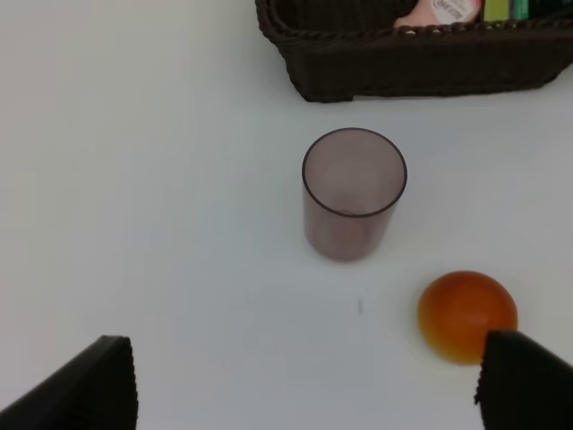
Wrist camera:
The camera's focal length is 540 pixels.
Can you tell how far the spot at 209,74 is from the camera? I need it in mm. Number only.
532
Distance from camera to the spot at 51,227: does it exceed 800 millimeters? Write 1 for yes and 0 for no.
0
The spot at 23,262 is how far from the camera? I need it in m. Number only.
0.444
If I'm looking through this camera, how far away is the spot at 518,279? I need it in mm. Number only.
433
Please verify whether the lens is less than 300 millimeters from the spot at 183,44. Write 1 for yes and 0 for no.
0
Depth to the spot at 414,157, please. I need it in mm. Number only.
486
